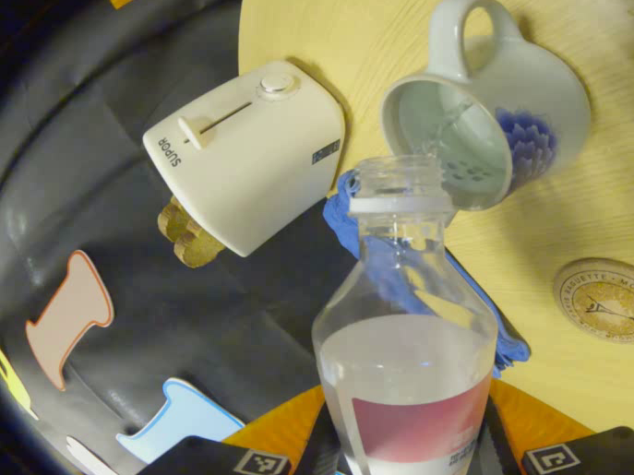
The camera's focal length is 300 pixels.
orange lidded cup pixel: not in frame
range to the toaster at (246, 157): 0.240 m
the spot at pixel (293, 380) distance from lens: 0.421 m
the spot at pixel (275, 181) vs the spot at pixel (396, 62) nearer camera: the spot at pixel (396, 62)
